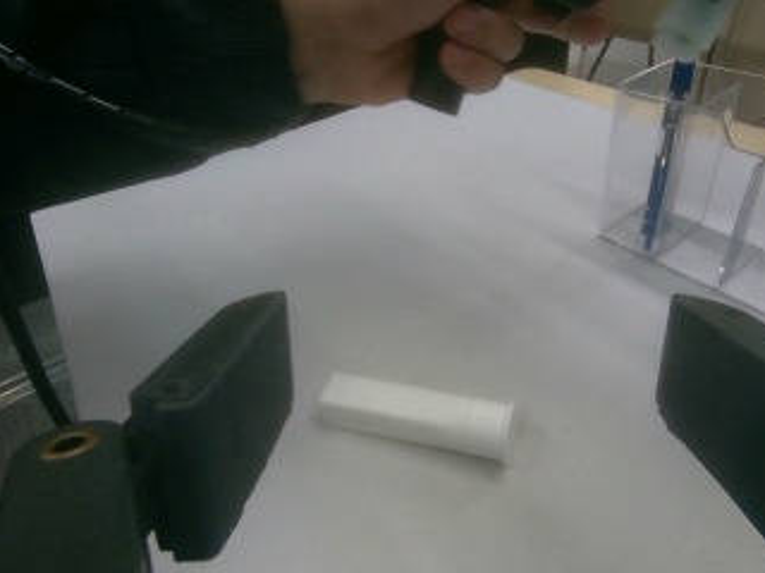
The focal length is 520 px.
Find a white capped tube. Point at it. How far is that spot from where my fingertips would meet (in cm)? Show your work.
Where the fingertips would meet: pixel (468, 316), depth ≈ 11.2 cm
White capped tube: pixel (419, 416), depth ≈ 22.6 cm
Forward = object depth − fingertip depth = 22.6 − 11.2 = 11.4 cm
Right of the fingertips ≈ -1.2 cm
Down from the fingertips ≈ 5.0 cm
Straight-line distance = √(forward² + right² + down²) = √(11.4² + (-1.2)² + 5.0²) = 12.5 cm
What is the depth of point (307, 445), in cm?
24.4
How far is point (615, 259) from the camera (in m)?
0.332
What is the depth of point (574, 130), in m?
0.484
